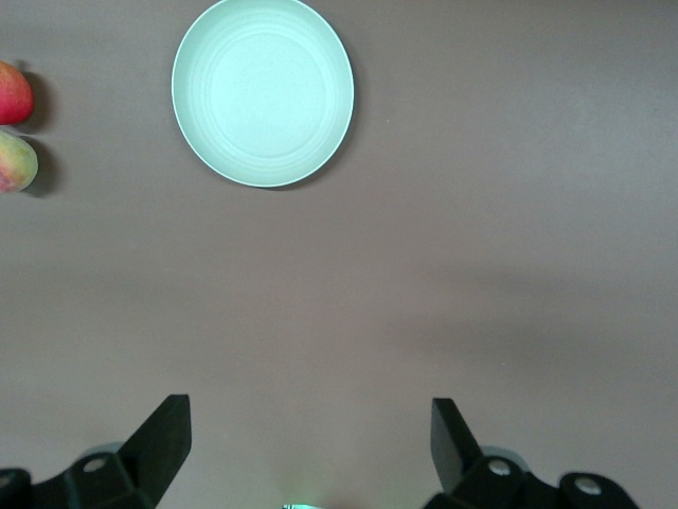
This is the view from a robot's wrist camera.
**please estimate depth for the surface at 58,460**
about 672mm

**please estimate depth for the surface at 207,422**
about 639mm

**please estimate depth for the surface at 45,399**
about 646mm

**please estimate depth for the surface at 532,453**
about 615mm

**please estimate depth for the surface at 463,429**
about 123mm

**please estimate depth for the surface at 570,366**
about 582mm

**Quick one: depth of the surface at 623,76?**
about 497mm

